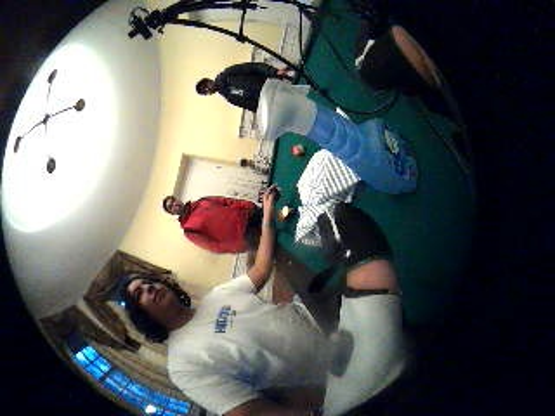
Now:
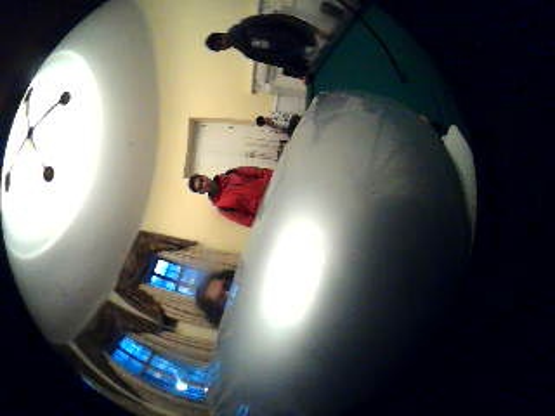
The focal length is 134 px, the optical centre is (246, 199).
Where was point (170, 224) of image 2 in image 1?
[148, 250]
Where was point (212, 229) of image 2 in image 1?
[187, 261]
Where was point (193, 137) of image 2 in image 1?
[184, 173]
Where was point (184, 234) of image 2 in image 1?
[158, 262]
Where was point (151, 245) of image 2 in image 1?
[126, 266]
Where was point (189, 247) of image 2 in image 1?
[161, 274]
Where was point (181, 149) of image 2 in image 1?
[170, 181]
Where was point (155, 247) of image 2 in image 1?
[129, 268]
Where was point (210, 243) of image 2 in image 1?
[184, 275]
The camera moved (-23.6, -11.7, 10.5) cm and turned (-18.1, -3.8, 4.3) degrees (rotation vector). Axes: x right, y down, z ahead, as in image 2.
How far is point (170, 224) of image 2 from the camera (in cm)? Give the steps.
Match in image 1: (148, 250)
Lens distortion: too large to triangulate
Depth by eye ≈ 262.9 cm
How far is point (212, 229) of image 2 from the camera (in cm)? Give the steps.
Match in image 1: (187, 261)
Lens distortion: too large to triangulate
Depth by eye ≈ 256.5 cm
